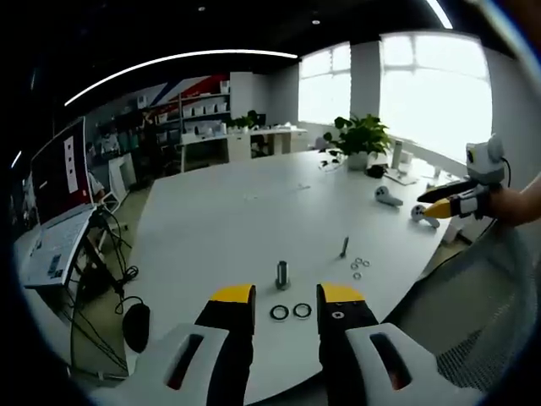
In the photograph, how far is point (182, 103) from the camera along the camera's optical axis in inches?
154.90

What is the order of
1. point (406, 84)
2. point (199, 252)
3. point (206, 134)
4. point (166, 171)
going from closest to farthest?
point (199, 252)
point (406, 84)
point (206, 134)
point (166, 171)

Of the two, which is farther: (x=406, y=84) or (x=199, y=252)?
(x=406, y=84)

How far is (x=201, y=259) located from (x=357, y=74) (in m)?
3.173

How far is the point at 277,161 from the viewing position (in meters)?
1.145

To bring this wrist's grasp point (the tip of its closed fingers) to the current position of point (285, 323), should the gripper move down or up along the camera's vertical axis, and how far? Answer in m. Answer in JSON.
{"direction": "down", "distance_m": 0.151}

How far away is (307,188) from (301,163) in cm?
39.8

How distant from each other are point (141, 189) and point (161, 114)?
2.439m

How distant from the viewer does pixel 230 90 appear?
4.366 metres

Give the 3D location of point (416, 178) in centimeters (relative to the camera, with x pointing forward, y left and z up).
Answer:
(95.2, -88.6, 19.1)

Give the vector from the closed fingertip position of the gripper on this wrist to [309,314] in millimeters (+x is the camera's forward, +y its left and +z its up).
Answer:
(152, -48, -141)

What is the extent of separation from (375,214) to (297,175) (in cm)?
46.6

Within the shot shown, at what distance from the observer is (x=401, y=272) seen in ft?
1.111

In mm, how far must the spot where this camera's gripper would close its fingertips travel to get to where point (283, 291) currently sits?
231

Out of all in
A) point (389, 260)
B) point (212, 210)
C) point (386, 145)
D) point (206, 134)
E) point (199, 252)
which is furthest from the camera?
point (206, 134)

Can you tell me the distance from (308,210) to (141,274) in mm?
547

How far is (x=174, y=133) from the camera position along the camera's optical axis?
410.4cm

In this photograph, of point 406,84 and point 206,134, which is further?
point 206,134

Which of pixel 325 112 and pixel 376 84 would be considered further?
pixel 325 112

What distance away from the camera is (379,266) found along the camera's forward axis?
36.7cm

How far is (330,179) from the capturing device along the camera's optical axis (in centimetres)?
86.6

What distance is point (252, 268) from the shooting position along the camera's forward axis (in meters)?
0.376

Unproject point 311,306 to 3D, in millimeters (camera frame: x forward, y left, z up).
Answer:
(291, -51, -184)

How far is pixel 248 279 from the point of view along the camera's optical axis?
34.9cm

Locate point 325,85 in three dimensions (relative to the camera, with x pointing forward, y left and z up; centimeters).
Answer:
(314.9, -90.1, 262.2)

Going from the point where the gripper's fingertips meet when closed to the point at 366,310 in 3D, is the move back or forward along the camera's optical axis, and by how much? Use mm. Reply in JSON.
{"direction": "back", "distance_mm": 51}

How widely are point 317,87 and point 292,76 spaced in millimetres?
1114
